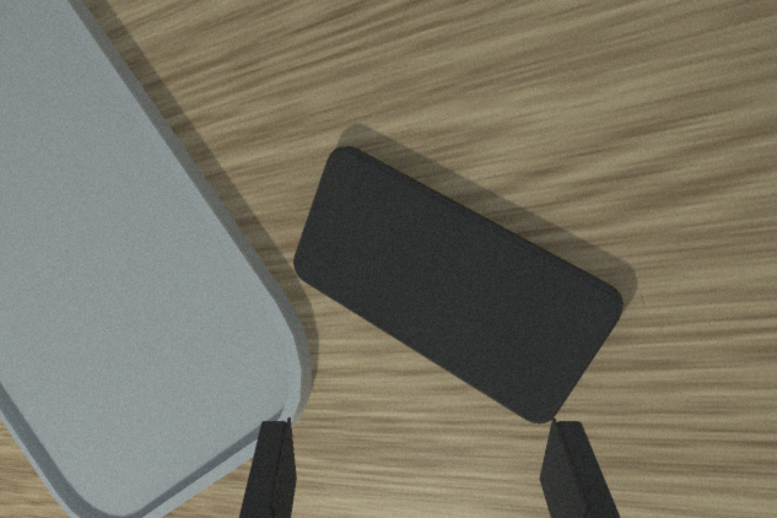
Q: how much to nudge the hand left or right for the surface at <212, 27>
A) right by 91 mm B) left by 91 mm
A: B) left by 91 mm
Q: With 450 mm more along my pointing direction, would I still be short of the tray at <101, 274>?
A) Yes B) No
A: B) No
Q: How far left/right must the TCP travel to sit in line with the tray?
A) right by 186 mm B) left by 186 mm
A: B) left by 186 mm
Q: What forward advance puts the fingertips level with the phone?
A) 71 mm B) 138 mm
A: B) 138 mm
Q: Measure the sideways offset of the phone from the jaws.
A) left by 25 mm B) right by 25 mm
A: B) right by 25 mm
